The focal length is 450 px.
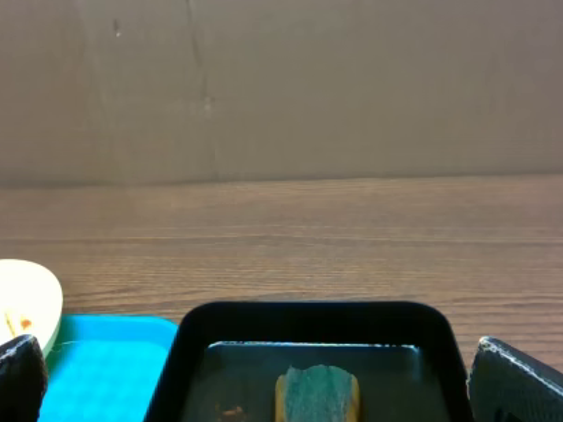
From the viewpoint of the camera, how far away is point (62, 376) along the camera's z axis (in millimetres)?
335

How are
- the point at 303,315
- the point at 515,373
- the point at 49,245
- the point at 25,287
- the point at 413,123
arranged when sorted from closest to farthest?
1. the point at 515,373
2. the point at 303,315
3. the point at 25,287
4. the point at 49,245
5. the point at 413,123

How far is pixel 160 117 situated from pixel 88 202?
16.2 centimetres

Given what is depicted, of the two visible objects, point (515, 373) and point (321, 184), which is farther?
point (321, 184)

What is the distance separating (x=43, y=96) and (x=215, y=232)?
1.119 feet

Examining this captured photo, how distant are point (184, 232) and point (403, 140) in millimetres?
317

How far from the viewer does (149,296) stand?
42.4 centimetres

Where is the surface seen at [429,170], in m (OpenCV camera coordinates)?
(0.205, -0.057, 0.630)

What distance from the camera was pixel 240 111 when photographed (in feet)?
1.99

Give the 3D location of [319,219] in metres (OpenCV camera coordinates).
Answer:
(0.045, 0.010, 0.534)

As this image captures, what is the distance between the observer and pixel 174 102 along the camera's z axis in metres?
0.60

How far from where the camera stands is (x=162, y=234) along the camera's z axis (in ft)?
1.74

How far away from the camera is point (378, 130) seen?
60.5 centimetres

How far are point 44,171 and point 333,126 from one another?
45.8cm

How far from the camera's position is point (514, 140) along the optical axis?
59.9 cm

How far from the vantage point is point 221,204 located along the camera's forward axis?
591 millimetres

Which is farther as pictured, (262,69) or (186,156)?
(186,156)

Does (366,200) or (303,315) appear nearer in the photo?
(303,315)

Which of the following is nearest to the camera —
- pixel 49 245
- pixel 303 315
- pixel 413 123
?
pixel 303 315

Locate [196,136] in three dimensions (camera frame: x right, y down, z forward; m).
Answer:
(-0.122, -0.107, 0.627)

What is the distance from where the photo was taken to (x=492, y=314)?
0.37 m

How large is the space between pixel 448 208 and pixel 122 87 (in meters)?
0.45

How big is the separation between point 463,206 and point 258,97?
11.52 inches
